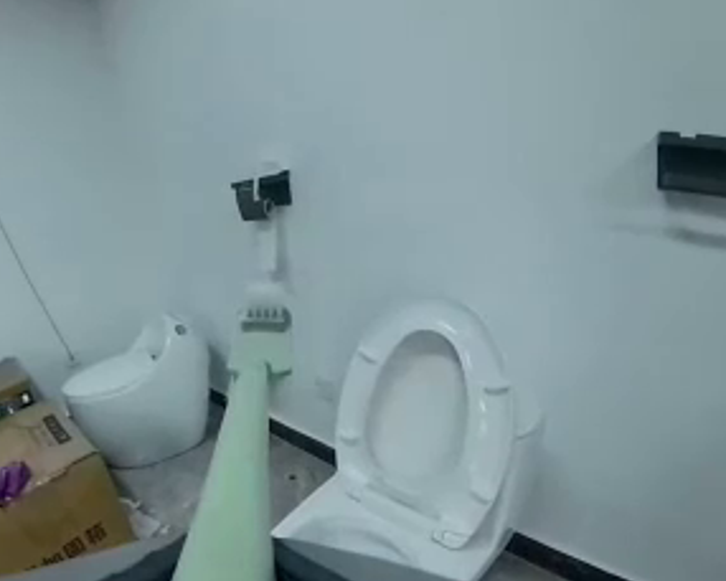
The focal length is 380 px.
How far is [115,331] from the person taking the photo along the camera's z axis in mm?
1799

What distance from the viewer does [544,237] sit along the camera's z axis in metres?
0.872

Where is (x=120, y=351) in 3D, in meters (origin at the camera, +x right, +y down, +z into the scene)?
(-1.331, 0.317, 1.823)

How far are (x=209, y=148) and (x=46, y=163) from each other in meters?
0.933

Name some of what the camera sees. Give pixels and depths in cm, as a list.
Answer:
- toilet (420, 445): 78.0 cm

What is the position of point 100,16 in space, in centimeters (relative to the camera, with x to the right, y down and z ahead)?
(-131.3, -163.1, 163.2)

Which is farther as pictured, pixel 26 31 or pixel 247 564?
pixel 26 31

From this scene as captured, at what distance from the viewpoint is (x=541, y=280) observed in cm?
89.7

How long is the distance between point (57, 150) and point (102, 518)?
5.808ft

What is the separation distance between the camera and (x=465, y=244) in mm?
981

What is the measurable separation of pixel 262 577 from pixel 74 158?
221.3 centimetres

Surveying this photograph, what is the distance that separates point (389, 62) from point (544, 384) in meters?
0.866

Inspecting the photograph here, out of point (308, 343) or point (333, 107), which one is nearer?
point (333, 107)

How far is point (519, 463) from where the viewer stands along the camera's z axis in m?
0.677

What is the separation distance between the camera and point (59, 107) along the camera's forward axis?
149.9cm

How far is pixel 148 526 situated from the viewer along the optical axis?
3.450 ft

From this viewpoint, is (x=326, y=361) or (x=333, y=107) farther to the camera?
(x=326, y=361)

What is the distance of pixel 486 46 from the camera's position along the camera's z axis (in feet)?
2.726
